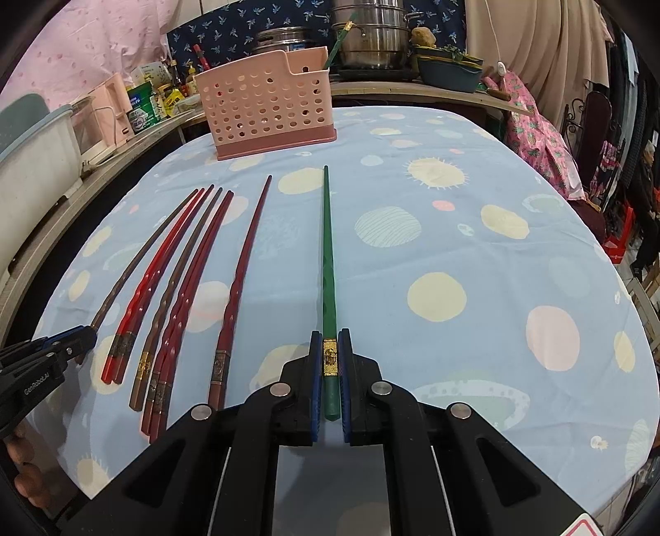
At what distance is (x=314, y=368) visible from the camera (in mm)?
86

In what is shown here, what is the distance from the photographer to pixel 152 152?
459 mm

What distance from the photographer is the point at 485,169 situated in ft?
0.781

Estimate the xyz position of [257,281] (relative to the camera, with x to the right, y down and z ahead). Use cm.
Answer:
(-4.9, 0.3, 16.4)

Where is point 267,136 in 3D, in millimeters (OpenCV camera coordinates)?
(-90, -198, 313)

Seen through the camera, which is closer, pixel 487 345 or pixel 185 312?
pixel 487 345

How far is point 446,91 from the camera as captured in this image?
0.552 m

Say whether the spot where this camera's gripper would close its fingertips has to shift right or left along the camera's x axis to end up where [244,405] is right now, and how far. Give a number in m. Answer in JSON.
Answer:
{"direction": "left", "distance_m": 0.026}

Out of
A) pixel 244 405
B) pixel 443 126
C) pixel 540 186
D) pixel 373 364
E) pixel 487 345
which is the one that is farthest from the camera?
pixel 443 126

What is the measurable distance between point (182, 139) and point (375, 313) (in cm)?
79.6

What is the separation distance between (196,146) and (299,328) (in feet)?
1.671

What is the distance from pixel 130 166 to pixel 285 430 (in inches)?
23.89

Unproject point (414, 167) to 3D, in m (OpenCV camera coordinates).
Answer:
(0.088, -0.116, 0.244)

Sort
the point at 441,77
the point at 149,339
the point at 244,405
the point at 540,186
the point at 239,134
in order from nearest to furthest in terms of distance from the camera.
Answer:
the point at 244,405 → the point at 149,339 → the point at 540,186 → the point at 239,134 → the point at 441,77

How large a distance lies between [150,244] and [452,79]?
0.888 meters

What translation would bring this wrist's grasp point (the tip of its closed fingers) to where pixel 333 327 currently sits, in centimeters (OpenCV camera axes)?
(0.0, -1.1, 0.1)

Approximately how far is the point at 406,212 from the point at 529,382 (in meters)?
0.152

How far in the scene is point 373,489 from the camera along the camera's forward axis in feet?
0.259

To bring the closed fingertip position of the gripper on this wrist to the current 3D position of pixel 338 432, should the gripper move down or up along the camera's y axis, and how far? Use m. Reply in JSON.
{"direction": "down", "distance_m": 0.033}

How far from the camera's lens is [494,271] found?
0.145 m

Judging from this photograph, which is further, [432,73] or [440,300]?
[432,73]

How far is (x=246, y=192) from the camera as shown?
246 millimetres

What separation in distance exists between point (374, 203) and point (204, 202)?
0.183 metres

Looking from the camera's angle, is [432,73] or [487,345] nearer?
[487,345]

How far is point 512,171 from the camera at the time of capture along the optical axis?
0.238 m

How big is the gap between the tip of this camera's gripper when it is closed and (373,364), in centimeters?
4.2

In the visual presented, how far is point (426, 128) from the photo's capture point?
34.1 cm
